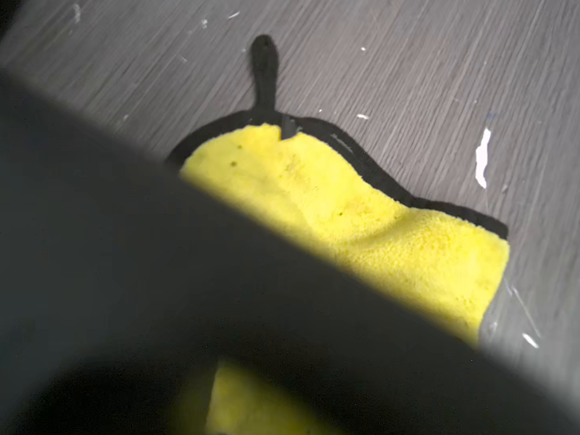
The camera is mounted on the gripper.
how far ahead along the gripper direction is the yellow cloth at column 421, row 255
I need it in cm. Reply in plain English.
Still 3.4 cm.
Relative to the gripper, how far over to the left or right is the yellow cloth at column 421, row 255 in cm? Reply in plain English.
4.3 cm right, approximately.
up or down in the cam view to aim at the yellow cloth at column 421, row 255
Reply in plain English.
Go up to aim at the yellow cloth at column 421, row 255.
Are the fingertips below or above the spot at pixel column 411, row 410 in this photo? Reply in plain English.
In the photo, the fingertips are above the spot at pixel column 411, row 410.
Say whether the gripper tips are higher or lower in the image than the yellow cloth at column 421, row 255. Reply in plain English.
The gripper tips are lower in the image.
